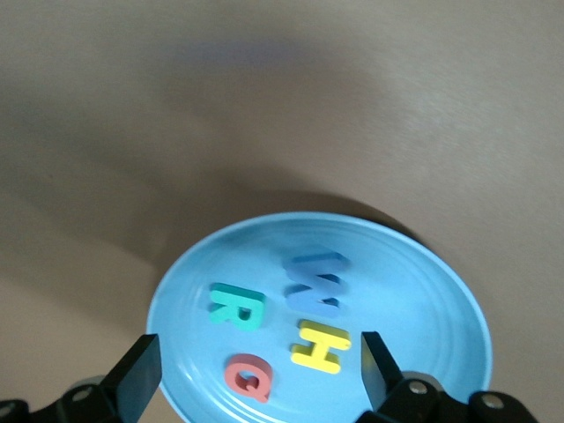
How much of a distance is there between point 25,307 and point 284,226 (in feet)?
0.67

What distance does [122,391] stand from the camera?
11.4 cm

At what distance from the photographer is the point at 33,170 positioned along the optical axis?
0.20 meters

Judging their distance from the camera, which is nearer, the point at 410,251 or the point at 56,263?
the point at 410,251

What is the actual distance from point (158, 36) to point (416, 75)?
0.13m

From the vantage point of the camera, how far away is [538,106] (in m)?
0.16

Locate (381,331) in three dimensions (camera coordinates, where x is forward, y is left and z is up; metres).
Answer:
(0.208, -0.059, -0.073)

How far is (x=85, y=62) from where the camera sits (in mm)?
177

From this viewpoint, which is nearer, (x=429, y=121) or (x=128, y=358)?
(x=128, y=358)

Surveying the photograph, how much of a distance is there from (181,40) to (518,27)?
155mm

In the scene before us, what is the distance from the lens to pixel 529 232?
7.10 inches

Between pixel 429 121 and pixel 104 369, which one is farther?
pixel 104 369

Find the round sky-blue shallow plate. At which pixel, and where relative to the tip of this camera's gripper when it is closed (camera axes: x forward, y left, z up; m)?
(423,300), offset (0.028, -0.090, 0.010)

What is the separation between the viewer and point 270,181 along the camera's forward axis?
0.617ft

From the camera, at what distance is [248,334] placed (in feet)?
0.72

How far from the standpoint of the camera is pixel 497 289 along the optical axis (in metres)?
0.19

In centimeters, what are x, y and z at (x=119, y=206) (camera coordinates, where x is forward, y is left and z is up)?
(20.4, 9.9, 0.4)

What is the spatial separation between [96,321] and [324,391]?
166 mm
